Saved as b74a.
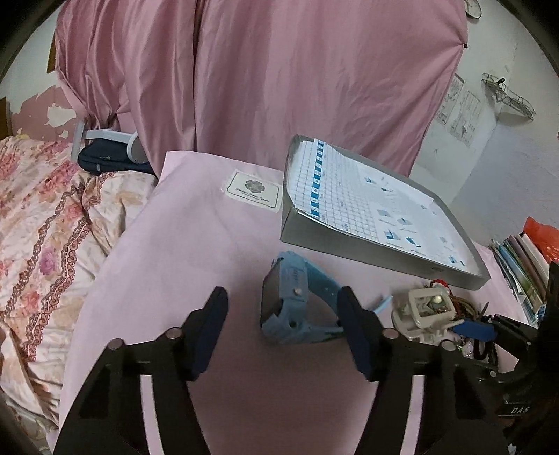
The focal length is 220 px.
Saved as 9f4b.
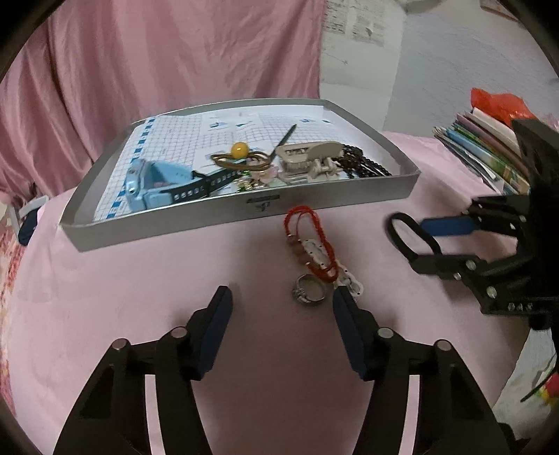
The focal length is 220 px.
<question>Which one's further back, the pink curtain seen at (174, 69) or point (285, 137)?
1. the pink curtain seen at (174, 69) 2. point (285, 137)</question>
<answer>1</answer>
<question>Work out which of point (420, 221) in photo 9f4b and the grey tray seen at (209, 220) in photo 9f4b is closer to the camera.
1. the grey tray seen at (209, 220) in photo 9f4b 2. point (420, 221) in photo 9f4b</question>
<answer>1</answer>
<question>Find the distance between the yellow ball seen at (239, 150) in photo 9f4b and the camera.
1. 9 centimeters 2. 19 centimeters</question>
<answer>2</answer>
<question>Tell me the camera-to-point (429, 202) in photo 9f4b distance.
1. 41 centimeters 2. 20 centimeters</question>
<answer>2</answer>
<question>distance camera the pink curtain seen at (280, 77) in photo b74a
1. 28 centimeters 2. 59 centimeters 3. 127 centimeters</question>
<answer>2</answer>
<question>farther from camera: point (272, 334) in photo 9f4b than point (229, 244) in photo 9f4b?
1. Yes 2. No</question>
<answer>2</answer>
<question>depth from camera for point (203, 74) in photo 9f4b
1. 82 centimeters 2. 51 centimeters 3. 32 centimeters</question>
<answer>2</answer>
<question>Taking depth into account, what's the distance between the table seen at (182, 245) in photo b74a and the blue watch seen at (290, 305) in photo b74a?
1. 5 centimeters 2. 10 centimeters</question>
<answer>2</answer>
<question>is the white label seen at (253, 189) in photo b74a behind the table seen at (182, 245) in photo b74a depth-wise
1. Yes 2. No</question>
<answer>1</answer>
